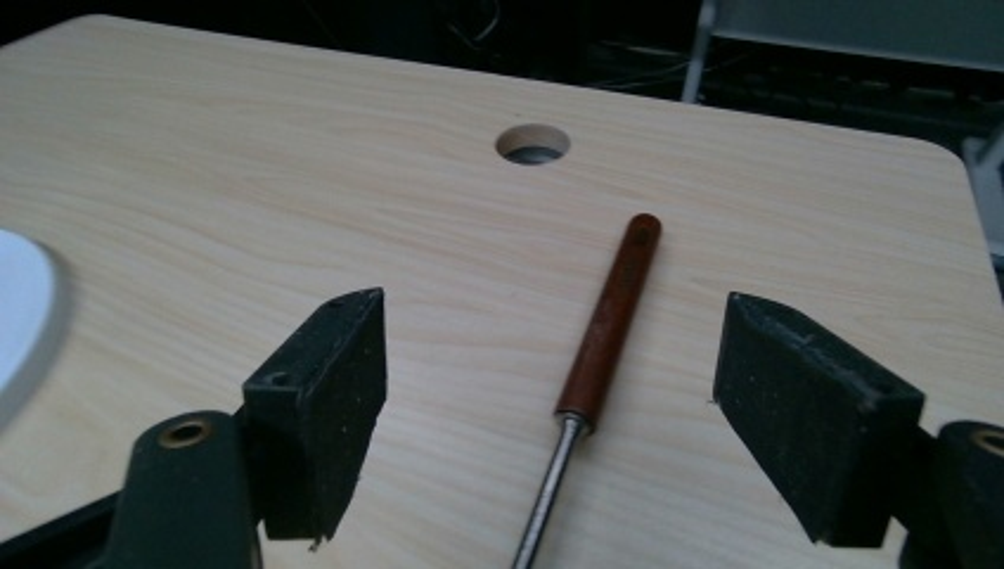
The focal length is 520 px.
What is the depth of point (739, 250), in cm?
26.5
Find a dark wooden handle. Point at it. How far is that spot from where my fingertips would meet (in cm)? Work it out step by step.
Where the fingertips would meet: pixel (541, 314), depth ≈ 11.2 cm
Dark wooden handle: pixel (588, 385), depth ≈ 19.4 cm
Ahead = object depth − fingertip depth = 19.4 − 11.2 = 8.2 cm
Right of the fingertips ≈ 2.4 cm
Down from the fingertips ≈ 3.2 cm
Straight-line distance = √(ahead² + right² + down²) = √(8.2² + 2.4² + 3.2²) = 9.1 cm
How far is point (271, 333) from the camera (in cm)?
24.4
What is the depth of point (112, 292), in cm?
26.9
